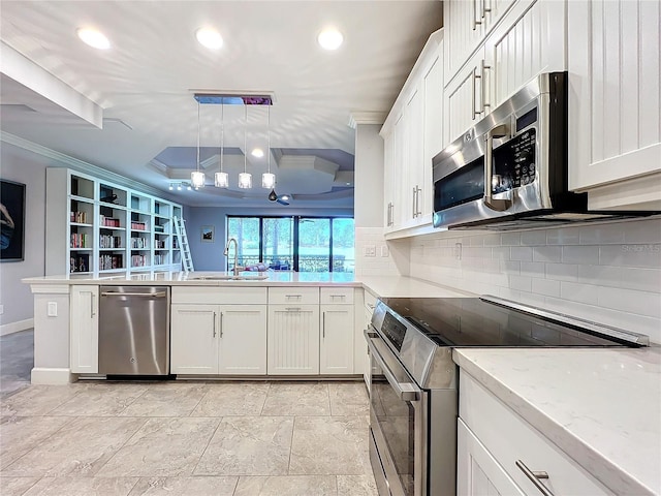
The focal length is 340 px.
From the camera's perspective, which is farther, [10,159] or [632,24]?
[10,159]

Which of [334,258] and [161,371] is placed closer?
[161,371]

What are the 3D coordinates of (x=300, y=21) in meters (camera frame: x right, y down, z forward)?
(-0.18, -1.35, 2.06)

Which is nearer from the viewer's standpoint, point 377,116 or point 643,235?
point 643,235

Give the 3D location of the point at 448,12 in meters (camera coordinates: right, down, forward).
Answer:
(0.59, -1.17, 1.71)

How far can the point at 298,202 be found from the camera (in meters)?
9.03

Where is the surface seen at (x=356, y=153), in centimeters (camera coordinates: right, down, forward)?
(26, -93, 340)

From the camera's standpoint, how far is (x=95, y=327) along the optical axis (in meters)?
2.88

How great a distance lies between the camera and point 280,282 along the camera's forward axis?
2887 mm

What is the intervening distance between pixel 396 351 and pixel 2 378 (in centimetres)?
361

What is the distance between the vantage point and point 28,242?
4.51 meters

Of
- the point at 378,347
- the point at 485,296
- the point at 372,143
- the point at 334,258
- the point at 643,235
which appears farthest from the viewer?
the point at 334,258

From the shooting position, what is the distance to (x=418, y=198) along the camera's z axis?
216 centimetres

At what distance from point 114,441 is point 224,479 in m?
0.82

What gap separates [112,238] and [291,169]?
11.0ft

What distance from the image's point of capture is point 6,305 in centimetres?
425

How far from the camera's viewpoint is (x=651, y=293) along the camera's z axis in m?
0.97

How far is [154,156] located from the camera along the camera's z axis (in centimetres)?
487

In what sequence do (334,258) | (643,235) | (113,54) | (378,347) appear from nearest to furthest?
(643,235)
(378,347)
(113,54)
(334,258)

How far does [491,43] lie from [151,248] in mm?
7359

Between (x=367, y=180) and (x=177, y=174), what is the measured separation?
4.57 m

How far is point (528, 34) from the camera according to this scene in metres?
1.05

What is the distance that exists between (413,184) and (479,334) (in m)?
1.39
